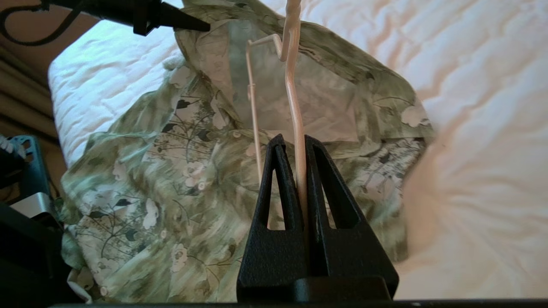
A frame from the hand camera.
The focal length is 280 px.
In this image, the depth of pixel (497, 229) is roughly 29.2 cm.
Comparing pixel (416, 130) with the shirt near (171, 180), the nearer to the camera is pixel (416, 130).
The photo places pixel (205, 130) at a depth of 47.7 cm.
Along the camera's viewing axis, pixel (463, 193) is 31.6 cm out.
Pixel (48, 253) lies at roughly 40.8 cm from the camera.
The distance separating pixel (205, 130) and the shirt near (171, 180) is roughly 10.2 cm.
